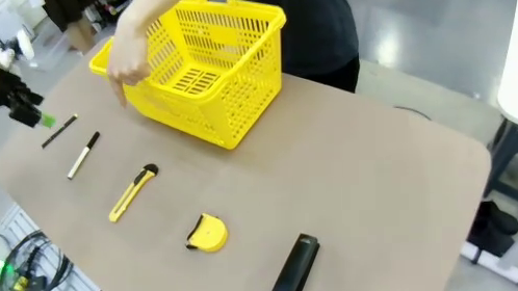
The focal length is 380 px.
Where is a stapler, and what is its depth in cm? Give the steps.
Location: (296, 272)
Endpoints: (283, 267), (307, 277)
Size in pixels = sqrt((307 - 283)**2 + (277 - 267)**2) = 26 px
Actual size ~ 3.8 cm
Distance from the camera = focal length * actual size / size in pixels = 380 * 3.8 / 26 = 55.5 cm
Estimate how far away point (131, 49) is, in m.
0.565
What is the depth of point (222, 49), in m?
0.790
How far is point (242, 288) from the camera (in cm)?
59.0
